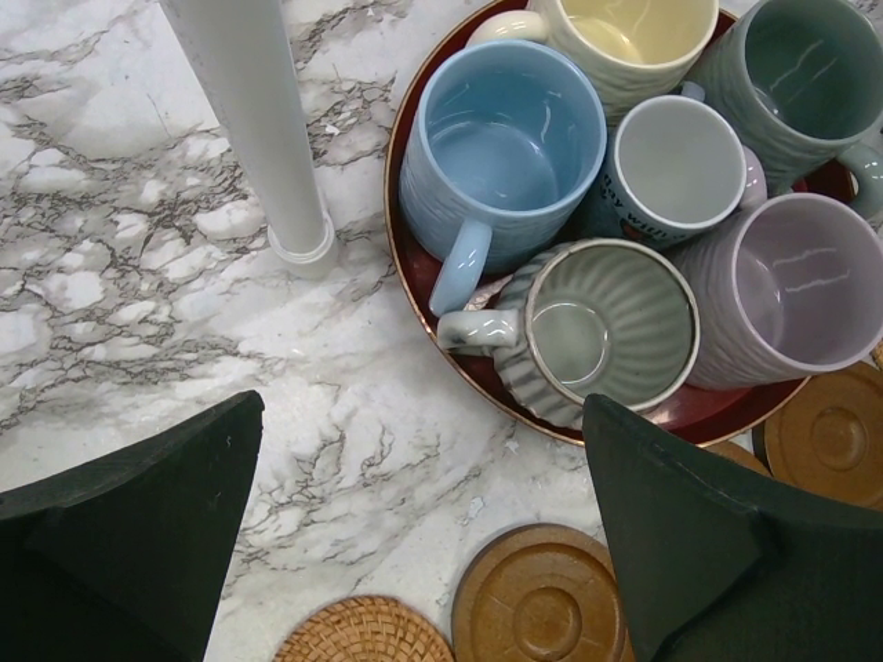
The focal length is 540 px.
Input: For the fingertips, which is closer: the red tray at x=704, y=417 or the woven coaster at x=369, y=628? Answer in JSON.
Output: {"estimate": "woven coaster"}
